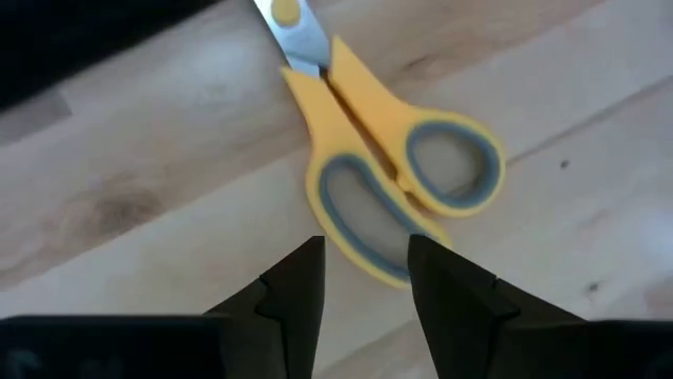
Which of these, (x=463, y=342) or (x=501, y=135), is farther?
(x=501, y=135)

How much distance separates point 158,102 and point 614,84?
193mm

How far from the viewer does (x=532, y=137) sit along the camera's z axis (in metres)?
0.149

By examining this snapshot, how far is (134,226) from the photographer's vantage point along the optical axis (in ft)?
0.406

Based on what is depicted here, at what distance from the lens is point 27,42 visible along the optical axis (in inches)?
4.37

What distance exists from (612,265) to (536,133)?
7.9 centimetres

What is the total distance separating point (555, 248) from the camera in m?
0.158

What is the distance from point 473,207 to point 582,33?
0.090 metres

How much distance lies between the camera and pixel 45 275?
0.120m

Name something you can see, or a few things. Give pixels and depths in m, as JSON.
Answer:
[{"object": "yellow-handled scissors", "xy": [394, 173], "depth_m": 0.138}]

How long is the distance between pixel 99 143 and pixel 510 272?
6.89 inches

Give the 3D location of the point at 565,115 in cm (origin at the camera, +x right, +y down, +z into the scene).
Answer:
(10.1, -3.4, 15.0)

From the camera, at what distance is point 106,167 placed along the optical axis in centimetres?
12.0

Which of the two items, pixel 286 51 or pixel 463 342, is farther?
pixel 286 51

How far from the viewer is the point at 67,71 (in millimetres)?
114

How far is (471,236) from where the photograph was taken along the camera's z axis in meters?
0.149

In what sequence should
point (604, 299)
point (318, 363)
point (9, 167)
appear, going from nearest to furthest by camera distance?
1. point (9, 167)
2. point (318, 363)
3. point (604, 299)

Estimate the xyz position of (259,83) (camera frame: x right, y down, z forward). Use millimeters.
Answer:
(-29, -40, 126)
